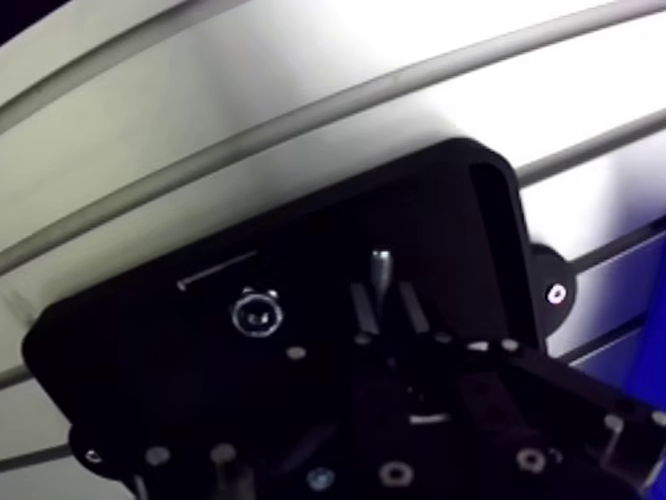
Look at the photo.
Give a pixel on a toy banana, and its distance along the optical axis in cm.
I can't spot any toy banana.

Locate a mounting lug and estimate the distance from the camera (cm).
(x=549, y=286), 19.7 cm

